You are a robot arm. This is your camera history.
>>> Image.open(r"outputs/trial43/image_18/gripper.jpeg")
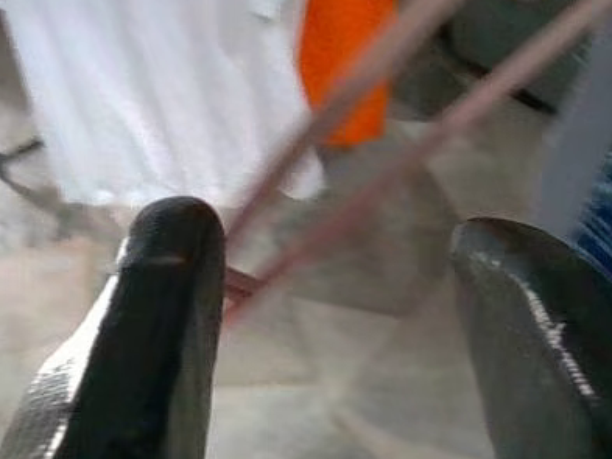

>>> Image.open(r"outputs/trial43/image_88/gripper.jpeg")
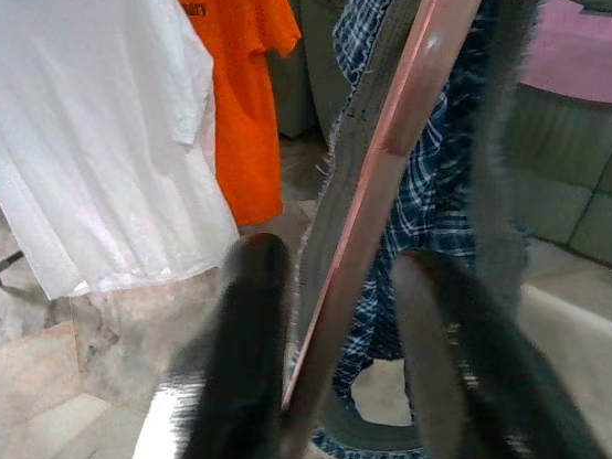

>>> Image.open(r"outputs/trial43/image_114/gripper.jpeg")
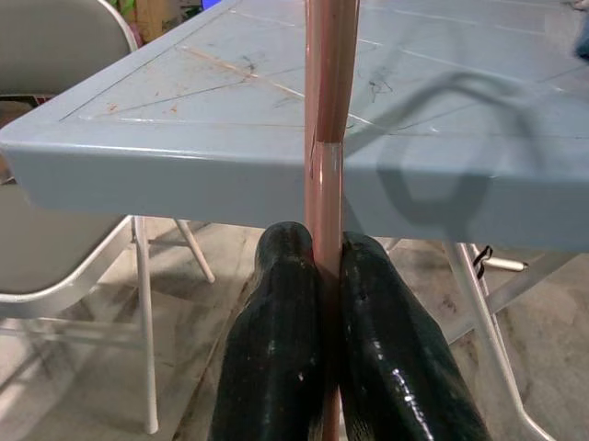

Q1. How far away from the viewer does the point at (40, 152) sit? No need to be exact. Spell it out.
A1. Eighteen centimetres.

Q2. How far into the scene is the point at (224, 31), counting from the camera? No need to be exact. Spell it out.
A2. Thirty-four centimetres.

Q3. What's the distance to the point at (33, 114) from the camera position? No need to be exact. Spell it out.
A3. Twenty-one centimetres.

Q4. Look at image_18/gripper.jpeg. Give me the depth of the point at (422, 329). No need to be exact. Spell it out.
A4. Ninety-one centimetres.

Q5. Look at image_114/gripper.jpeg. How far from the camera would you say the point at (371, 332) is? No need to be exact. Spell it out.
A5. Six centimetres.

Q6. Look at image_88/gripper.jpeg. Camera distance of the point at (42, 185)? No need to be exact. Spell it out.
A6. Eighty-one centimetres.

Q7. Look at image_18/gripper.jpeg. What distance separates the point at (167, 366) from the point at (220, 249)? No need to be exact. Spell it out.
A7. Three centimetres.

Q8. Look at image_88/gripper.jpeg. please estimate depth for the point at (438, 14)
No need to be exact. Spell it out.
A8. Eight centimetres.

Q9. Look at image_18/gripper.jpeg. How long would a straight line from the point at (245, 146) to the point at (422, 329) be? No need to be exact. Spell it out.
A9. Thirty-seven centimetres.

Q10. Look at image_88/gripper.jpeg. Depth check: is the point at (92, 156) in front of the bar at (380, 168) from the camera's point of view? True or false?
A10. False.

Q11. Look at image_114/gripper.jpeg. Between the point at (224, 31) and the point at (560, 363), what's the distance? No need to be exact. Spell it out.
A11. One hundred centimetres.

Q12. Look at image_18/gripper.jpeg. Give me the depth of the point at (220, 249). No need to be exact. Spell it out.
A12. Ten centimetres.

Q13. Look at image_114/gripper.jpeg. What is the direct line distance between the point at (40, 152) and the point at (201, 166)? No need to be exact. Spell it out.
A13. Eight centimetres.

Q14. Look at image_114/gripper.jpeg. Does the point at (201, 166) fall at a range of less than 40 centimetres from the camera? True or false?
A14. True.

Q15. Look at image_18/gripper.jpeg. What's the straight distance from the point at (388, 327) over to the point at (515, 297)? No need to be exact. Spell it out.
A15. Eighty-five centimetres.

